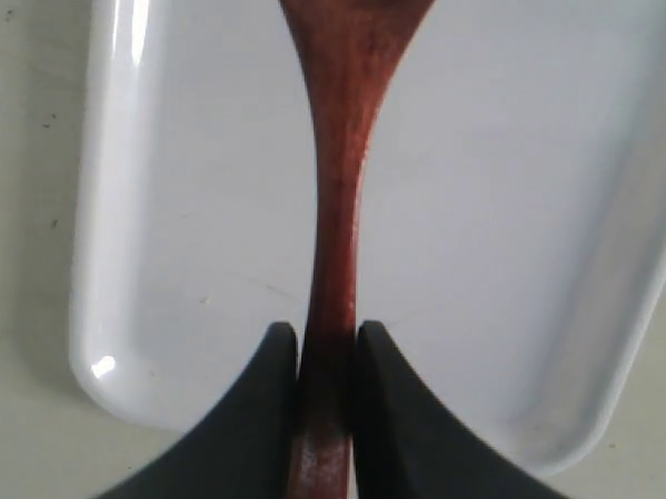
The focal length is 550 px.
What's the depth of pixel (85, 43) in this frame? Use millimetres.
168
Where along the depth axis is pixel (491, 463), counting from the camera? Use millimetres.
71
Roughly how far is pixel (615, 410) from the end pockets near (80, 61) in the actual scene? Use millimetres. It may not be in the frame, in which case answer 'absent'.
absent
